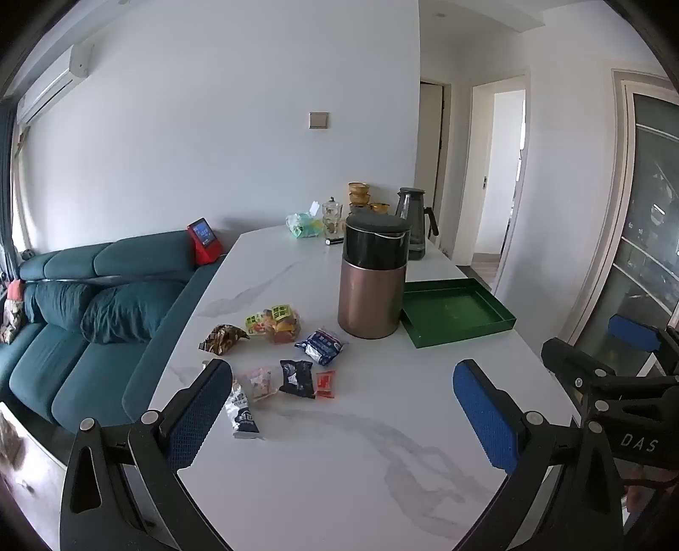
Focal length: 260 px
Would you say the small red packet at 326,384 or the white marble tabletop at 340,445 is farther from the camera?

The small red packet lies farther out.

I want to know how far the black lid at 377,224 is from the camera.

Close to 18.4 inches.

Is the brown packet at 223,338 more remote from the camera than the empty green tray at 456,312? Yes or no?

No

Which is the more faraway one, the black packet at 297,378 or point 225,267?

Point 225,267, by depth.

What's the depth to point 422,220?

Point 422,220 sits about 34.0 inches away.

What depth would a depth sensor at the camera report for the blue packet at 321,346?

Its depth is about 19.3 inches.

